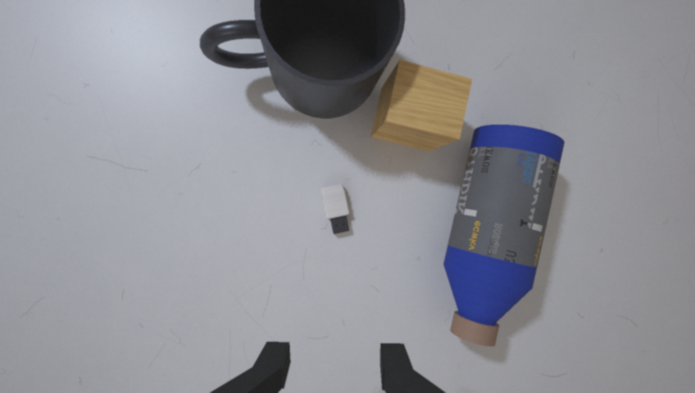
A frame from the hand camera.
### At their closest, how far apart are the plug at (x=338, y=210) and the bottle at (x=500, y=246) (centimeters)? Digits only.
7

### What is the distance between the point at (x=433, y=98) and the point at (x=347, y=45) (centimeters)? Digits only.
9

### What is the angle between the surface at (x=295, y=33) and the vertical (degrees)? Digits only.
90

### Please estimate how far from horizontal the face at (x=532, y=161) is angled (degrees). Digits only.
4

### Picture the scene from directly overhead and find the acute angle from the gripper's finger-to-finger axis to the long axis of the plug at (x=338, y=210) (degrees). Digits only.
78

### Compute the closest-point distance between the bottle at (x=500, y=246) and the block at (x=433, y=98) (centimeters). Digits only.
2

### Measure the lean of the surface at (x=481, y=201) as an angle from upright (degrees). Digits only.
38

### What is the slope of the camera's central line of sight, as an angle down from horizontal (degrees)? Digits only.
84

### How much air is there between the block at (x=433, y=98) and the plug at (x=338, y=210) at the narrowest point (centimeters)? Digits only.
4

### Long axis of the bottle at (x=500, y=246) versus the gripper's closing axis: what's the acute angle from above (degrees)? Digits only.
77

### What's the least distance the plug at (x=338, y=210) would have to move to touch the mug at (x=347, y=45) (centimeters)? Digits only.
5

